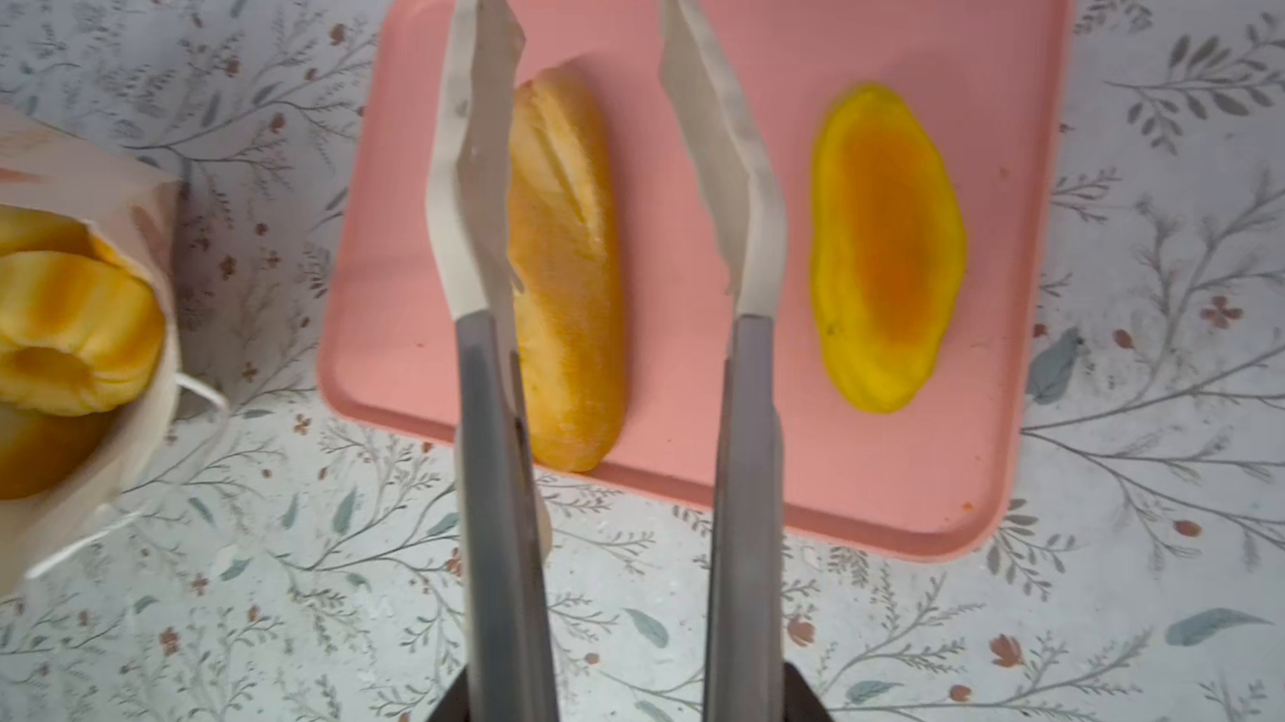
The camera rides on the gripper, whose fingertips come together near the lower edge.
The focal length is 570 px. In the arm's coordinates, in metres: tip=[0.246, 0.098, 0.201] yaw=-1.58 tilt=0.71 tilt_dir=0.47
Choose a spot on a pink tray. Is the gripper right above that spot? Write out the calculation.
Pink tray: pixel (934, 10)
Spot straight below the gripper: (625, 694)
Error right in the image ≈ 0.085 m
Error up in the image ≈ 0.231 m
Image right, in the arm's axes = (cos(yaw), sin(yaw)) = (cos(-1.58), sin(-1.58)) = (-0.009, -1.000)
Image up, in the arm's axes = (-sin(yaw), cos(yaw)) = (1.000, -0.009)
Move = error right × image right + error up × image up = 0.085 × (-0.009, -1.000) + 0.231 × (1.000, -0.009) = (0.230, -0.087) m
Goal = tip + move = (0.246, 0.098) + (0.230, -0.087) = (0.476, 0.011) m
Length of the move = √(0.230² + (-0.087)²) = 0.246 m
Lined up (within 0.02 m)? 0.246 ≥ 0.02, so no
